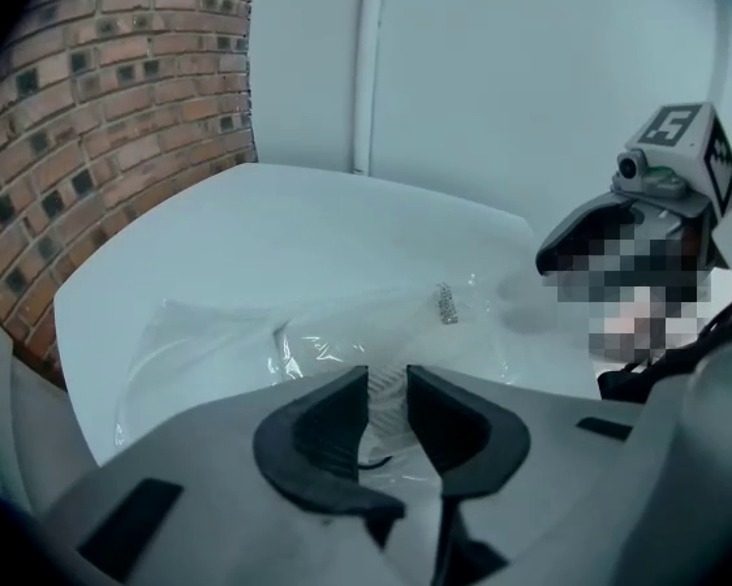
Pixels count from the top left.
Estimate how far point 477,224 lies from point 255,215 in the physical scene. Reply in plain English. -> It's about 13.9 in.
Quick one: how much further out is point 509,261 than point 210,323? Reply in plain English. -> It's 2.8 in farther away.
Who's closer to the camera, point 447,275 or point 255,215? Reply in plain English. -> Point 447,275 is in front.
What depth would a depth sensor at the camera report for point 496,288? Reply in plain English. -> The camera is 7.4 in from point 496,288.
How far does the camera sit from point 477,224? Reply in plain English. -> About 11.1 in from the camera.
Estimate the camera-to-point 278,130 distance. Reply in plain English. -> Approximately 18.1 in.
